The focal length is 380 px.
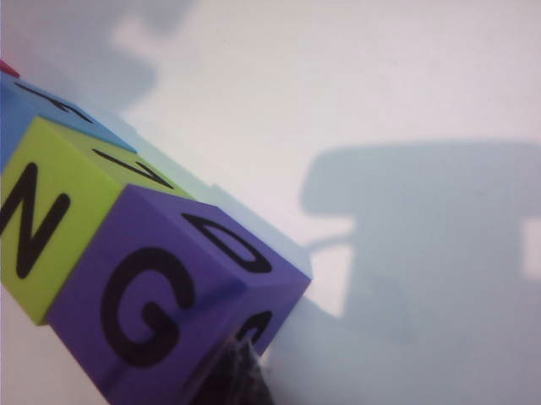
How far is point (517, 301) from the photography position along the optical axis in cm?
11.8

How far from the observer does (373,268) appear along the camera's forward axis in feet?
0.442

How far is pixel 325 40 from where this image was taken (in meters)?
0.154

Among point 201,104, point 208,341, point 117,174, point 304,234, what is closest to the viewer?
point 208,341

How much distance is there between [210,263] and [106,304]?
0.035 m

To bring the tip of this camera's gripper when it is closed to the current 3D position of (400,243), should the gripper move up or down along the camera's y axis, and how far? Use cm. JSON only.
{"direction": "up", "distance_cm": 2.3}

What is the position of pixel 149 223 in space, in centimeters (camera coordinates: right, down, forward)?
(-3.6, 0.6, 10.9)

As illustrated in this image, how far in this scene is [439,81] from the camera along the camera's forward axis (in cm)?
13.6

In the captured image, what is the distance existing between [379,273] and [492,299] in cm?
3.4

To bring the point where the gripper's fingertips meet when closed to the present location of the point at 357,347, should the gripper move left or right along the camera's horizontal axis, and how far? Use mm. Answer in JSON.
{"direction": "right", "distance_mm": 37}

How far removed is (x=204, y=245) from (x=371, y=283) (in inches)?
2.49

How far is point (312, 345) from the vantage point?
0.138m

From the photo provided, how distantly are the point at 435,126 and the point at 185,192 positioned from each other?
10.0 centimetres

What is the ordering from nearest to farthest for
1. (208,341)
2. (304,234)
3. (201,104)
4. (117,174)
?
(208,341), (117,174), (304,234), (201,104)

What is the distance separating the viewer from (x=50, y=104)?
15.9cm

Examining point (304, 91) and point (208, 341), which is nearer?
point (208, 341)

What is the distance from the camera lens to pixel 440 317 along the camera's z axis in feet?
0.410

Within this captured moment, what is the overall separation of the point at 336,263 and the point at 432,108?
0.065 m

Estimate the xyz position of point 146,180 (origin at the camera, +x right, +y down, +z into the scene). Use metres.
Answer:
(-0.047, -0.008, 0.139)

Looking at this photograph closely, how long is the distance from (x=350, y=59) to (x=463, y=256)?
0.273ft

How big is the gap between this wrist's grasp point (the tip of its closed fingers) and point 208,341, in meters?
0.008

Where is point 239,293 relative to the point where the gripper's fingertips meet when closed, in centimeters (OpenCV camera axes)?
(0.0, -1.4, 0.0)

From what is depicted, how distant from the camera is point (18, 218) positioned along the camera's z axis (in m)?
0.129

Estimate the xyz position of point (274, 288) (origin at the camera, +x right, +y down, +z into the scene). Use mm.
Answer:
(0, 25, 109)

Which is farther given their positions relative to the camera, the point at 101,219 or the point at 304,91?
the point at 304,91

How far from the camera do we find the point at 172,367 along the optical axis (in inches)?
3.89
